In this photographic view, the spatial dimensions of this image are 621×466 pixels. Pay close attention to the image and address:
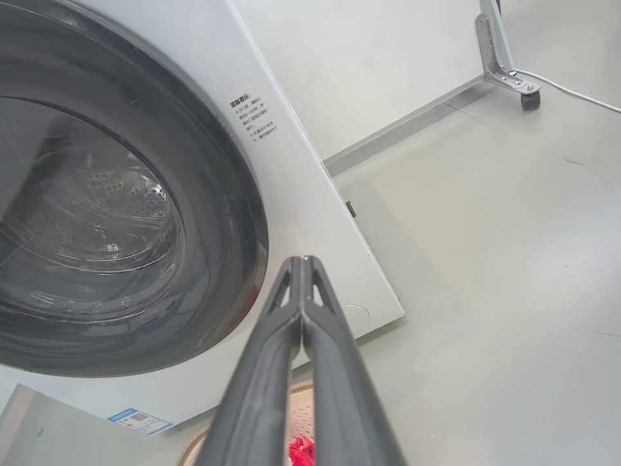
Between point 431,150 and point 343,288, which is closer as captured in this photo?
point 343,288

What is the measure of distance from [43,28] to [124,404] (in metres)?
0.583

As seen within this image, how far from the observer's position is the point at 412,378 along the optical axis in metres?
0.523

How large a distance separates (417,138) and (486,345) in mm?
806

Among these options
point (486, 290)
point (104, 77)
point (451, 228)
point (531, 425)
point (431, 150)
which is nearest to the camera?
point (104, 77)

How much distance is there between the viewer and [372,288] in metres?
0.521

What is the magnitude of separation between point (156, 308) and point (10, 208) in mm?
217

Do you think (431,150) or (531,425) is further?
(431,150)

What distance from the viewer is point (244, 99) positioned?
1.116 ft

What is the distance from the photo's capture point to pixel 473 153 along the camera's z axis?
89.8 centimetres

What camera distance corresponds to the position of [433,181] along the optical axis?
2.937 feet

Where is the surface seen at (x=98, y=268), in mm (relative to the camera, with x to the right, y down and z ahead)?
(-312, 53, 464)

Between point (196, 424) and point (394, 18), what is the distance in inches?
44.23

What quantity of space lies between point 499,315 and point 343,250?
306 millimetres

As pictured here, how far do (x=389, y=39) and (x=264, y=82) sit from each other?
75.2cm

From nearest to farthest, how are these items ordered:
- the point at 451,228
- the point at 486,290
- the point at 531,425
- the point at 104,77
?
the point at 104,77 → the point at 531,425 → the point at 486,290 → the point at 451,228

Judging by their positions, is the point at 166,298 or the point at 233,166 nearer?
the point at 233,166

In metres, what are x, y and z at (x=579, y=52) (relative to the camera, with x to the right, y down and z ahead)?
(0.826, -0.555, 0.972)

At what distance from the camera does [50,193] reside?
1.313 feet

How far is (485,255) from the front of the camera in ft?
2.072

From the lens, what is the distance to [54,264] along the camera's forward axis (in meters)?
0.444

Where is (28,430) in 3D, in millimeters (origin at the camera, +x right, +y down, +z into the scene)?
(-931, 647, 968)

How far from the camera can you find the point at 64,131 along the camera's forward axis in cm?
34.9
